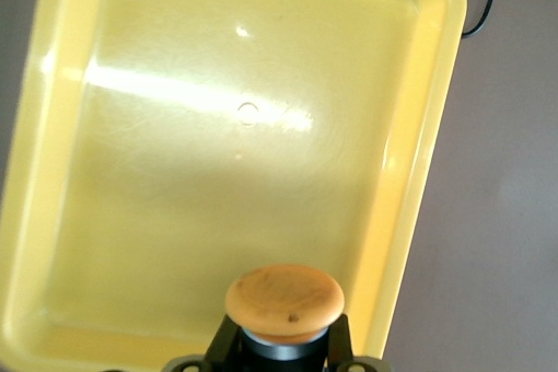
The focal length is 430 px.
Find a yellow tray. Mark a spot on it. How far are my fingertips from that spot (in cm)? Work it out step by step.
Where the fingertips would meet: at (287, 340), depth ~ 16.4 cm
Yellow tray: at (236, 83), depth ~ 29.7 cm
Forward = object depth - fingertip depth = 29.7 - 16.4 = 13.3 cm
Right of the fingertips ~ -4.5 cm
Down from the fingertips ~ -13.2 cm
Total distance = sqrt(forward**2 + right**2 + down**2) = sqrt(13.3**2 + (-4.5)**2 + (-13.2)**2) = 19.3 cm
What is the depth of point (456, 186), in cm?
34.1
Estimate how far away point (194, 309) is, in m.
0.310
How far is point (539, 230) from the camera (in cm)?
36.2
